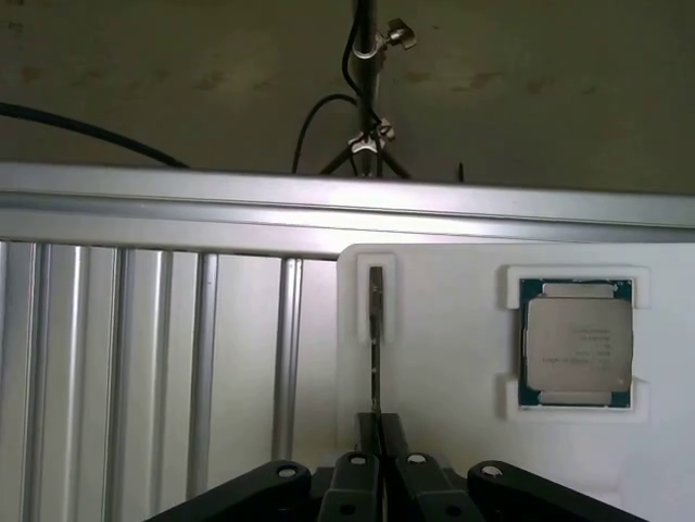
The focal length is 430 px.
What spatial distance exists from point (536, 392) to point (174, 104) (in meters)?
1.149

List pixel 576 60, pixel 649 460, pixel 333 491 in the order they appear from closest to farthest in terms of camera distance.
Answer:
pixel 333 491 → pixel 649 460 → pixel 576 60

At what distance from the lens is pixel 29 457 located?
0.663ft

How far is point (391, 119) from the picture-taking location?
106.0 cm

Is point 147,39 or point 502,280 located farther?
point 147,39

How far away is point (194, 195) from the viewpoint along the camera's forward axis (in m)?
0.200

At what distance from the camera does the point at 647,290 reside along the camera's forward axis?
7.03 inches

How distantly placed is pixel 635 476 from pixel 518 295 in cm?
9.5

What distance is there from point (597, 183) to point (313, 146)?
69.8 cm

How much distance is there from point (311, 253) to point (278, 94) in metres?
0.992

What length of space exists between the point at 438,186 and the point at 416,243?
2.8 centimetres

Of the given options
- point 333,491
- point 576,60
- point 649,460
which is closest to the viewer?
point 333,491

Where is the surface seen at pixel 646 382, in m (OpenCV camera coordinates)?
(0.128, 0.050, 0.181)

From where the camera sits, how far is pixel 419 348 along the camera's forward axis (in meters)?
0.189

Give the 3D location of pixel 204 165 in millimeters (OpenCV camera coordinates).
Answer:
(-357, -252, 1073)

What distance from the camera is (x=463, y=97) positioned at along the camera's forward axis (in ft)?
3.459

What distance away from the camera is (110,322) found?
0.202 metres

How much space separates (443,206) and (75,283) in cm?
17.8

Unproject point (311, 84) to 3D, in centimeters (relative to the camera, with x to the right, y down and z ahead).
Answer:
(-9.0, -45.9, 107.6)

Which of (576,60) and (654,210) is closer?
(654,210)

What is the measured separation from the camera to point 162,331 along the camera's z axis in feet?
0.659

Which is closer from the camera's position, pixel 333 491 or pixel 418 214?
pixel 333 491

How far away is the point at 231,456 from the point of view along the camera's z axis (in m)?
0.199
